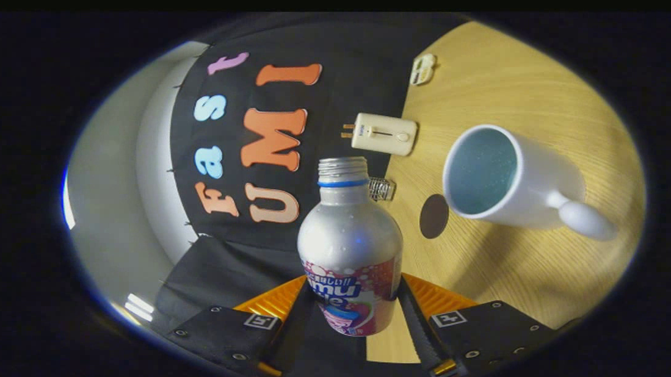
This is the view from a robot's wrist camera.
- How much distance lies between the silver bottle located at x=350, y=248 and the cream rectangular box located at x=384, y=134, point to point in inches? Digits only.
= 17.6
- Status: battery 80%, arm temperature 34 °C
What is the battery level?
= 80%
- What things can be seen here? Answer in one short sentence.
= There is a silver bottle, a white mug, colourful letters, a small cream object with a slot, a dark round disc and a gripper.
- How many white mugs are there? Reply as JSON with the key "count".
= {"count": 1}
- In terms of depth, which comes first from the camera: pixel x=205, y=235 or the point located at x=382, y=189?
= point located at x=382, y=189
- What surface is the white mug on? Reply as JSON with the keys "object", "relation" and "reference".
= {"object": "white mug", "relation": "on", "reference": "wooden table"}
